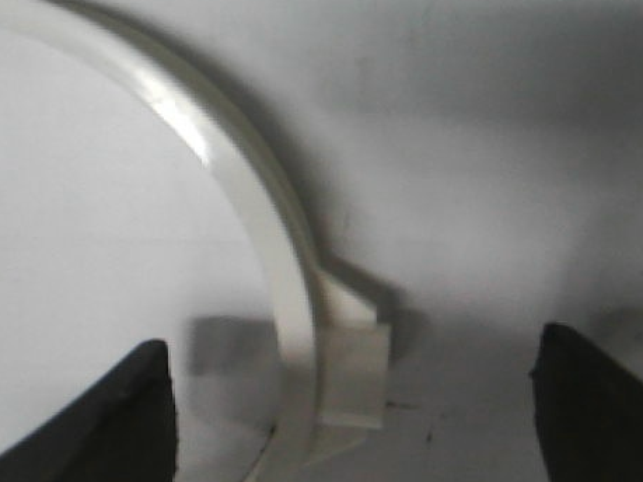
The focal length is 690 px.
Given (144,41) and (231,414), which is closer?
(144,41)

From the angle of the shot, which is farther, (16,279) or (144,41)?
(16,279)

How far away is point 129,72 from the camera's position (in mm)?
108

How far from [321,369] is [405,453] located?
1.29 inches

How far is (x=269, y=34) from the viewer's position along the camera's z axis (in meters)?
0.124

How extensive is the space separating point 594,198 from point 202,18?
7.9 cm

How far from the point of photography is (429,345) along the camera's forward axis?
0.135 m

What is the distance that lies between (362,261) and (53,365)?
0.065 m

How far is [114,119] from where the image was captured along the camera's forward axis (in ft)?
0.427

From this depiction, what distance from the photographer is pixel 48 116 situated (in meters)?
0.131

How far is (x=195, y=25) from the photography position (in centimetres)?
12.5

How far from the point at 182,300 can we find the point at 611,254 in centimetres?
8.2

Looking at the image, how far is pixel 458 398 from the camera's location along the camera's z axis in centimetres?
13.7

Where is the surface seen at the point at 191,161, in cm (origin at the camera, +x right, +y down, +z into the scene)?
(-2.5, -1.5, 13.1)

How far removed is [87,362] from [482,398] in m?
0.078

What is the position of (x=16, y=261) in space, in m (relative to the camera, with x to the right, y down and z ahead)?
(-0.059, 0.004, 0.138)

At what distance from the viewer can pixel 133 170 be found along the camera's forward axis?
132 mm

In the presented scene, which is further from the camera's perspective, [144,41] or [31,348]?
[31,348]

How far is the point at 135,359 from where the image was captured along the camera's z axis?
10.6cm

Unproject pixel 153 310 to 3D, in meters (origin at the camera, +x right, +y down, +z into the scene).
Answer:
(-0.033, 0.013, 0.138)

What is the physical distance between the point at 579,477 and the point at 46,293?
0.101 meters
